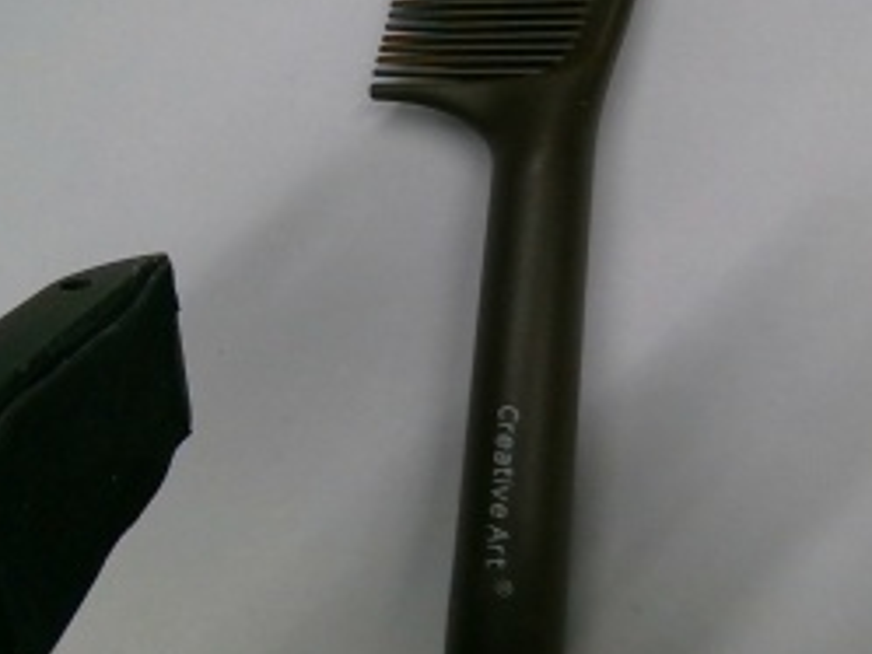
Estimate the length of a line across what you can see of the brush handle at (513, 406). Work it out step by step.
Actual size ≈ 1.7 cm
Opposite edges: (476, 404), (577, 410)
Size in the image = √((577 − 476)² + (410 − 404)²) = 101 px
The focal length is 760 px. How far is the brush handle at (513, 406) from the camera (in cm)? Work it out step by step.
Depth = focal length × actual size / size in the image = 760 × 1.7 / 101 = 12.8 cm
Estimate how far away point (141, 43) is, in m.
0.161
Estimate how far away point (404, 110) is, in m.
0.153
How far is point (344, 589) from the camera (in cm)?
13.5
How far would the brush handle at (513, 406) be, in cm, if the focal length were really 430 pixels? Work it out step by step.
Depth = focal length × actual size / size in the image = 430 × 1.7 / 101 = 7.2 cm
